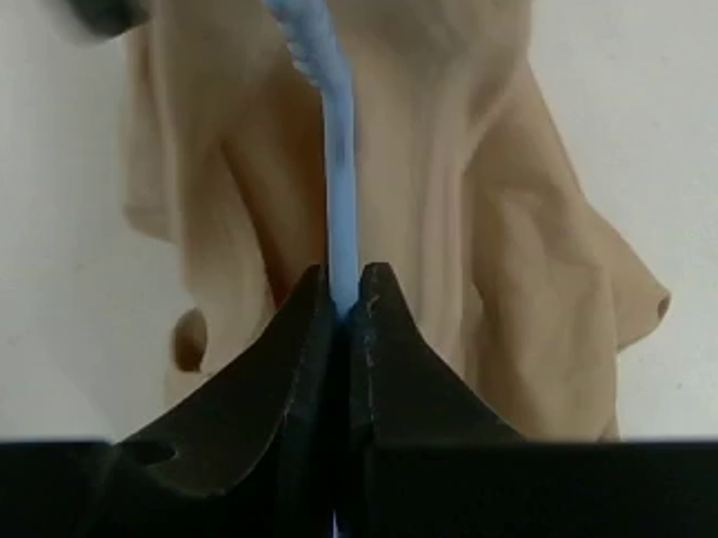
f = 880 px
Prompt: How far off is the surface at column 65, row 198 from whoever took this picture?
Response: approx. 42.4 cm

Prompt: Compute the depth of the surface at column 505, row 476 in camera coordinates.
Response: approx. 3.4 cm

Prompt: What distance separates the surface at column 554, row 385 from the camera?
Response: approx. 34.6 cm

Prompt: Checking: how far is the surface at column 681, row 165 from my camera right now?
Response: approx. 48.0 cm

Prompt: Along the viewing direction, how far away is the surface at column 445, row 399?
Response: approx. 9.0 cm

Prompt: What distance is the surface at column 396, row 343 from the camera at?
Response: approx. 10.7 cm

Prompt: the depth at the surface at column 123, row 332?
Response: approx. 39.8 cm

